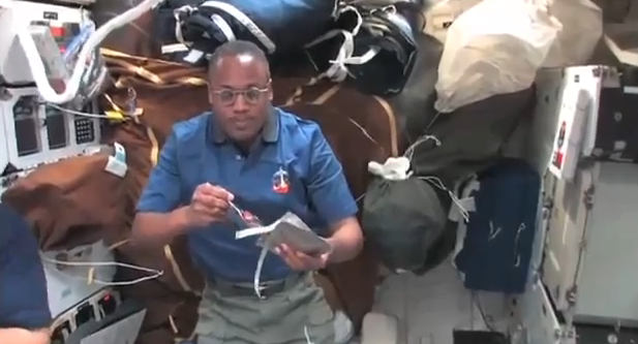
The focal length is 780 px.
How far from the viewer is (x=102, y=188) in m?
2.12

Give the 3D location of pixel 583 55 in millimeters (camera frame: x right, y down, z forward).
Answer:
(769, -340, 2277)

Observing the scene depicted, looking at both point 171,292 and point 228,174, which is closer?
point 228,174

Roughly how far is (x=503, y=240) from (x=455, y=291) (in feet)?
1.29

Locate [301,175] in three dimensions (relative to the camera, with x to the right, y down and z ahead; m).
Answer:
(-0.04, 0.01, 1.90)

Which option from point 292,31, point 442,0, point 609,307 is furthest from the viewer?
point 442,0

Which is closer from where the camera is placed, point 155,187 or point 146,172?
point 155,187

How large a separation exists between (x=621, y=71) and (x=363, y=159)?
0.83m

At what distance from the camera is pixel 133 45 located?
92.4 inches

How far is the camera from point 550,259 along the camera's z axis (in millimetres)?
2146

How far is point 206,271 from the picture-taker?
2.02m

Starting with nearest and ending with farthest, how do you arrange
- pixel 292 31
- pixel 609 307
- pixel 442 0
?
pixel 609 307 < pixel 292 31 < pixel 442 0

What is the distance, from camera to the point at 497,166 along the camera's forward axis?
2.43 meters

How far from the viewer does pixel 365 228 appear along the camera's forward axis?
2262mm

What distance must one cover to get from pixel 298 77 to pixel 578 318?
106 centimetres

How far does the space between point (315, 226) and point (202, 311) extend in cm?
37

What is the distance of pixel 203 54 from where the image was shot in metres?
2.21

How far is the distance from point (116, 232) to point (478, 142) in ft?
3.59

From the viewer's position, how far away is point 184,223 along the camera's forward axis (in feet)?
5.74

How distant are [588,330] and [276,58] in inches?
44.3

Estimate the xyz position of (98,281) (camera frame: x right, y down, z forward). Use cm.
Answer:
(-63, 31, 223)

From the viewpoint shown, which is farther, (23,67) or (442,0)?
(442,0)

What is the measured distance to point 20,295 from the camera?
70.2 inches
